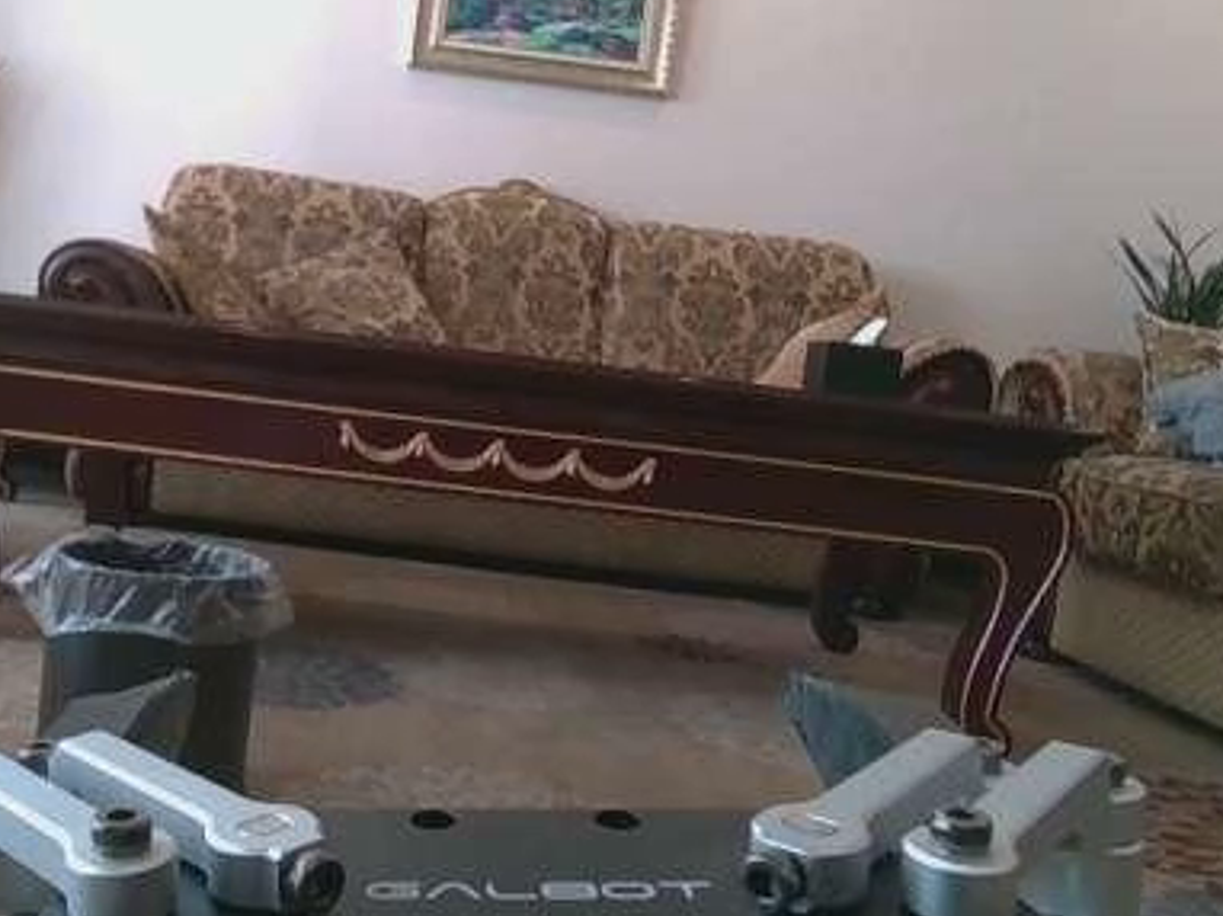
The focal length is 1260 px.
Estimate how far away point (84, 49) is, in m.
3.843
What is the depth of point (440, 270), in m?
3.551
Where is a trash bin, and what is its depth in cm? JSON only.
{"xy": [132, 610], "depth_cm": 117.9}
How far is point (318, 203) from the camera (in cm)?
355.8
